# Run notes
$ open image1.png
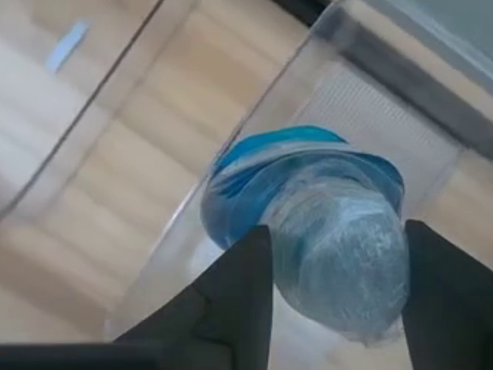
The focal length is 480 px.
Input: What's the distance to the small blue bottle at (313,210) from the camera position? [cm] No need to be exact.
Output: Roughly 10 cm.
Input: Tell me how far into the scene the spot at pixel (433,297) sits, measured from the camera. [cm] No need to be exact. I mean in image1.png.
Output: Somewhere near 8 cm.
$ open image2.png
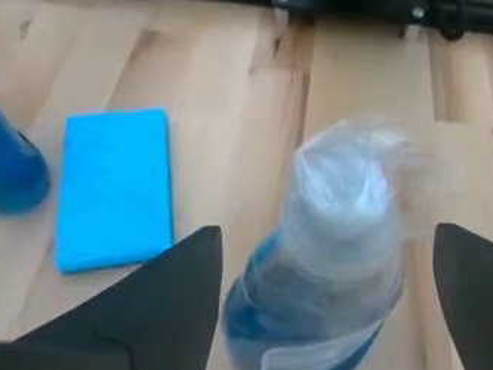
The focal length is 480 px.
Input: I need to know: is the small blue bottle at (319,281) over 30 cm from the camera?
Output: nope
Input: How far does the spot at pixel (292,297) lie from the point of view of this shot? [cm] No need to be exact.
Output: It's about 14 cm away.
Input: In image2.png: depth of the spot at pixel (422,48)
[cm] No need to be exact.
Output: Roughly 37 cm from the viewpoint.
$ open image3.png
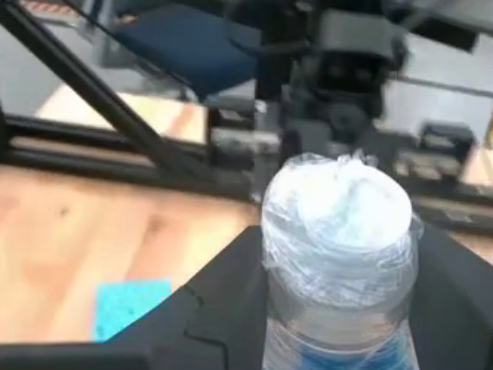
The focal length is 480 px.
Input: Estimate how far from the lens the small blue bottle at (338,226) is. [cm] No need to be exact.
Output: Somewhere near 9 cm.
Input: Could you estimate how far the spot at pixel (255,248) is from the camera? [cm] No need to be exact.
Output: About 9 cm from the camera.
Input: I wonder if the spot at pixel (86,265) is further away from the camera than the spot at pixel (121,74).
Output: nope
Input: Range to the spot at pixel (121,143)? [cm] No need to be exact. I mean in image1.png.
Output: Roughly 35 cm.
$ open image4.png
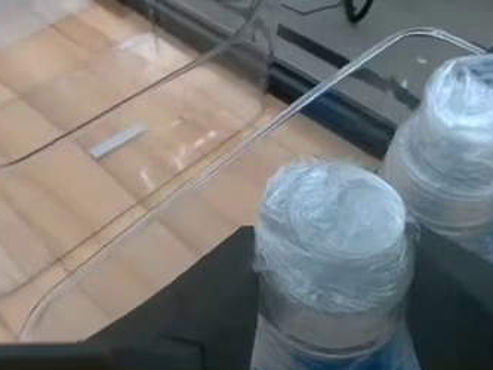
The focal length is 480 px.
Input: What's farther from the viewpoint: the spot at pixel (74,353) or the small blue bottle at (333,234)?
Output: I think the small blue bottle at (333,234).
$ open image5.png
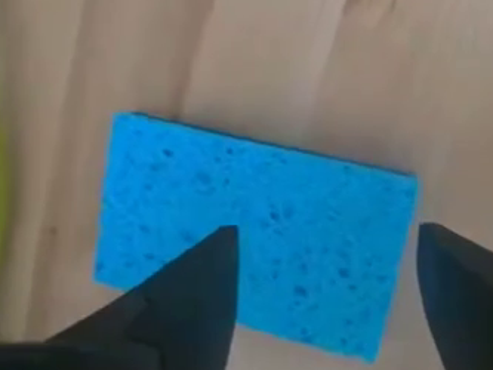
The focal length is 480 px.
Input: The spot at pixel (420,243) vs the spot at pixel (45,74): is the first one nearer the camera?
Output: yep
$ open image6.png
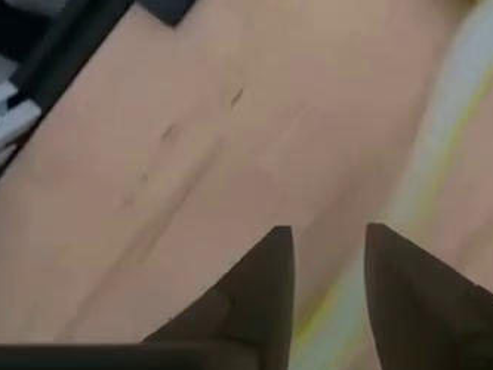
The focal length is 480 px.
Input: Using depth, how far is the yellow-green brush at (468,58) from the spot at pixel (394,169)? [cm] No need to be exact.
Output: Just about 5 cm.
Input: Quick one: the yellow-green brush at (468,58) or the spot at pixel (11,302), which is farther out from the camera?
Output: The spot at pixel (11,302), it's more distant.
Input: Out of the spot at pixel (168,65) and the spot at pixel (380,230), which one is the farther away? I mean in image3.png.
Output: That's the spot at pixel (168,65).
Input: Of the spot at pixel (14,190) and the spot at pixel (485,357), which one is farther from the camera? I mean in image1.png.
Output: The spot at pixel (14,190) is deeper.
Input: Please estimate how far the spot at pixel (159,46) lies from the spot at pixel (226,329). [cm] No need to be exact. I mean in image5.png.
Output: Approximately 11 cm.
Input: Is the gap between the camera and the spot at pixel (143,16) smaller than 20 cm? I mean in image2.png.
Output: nope
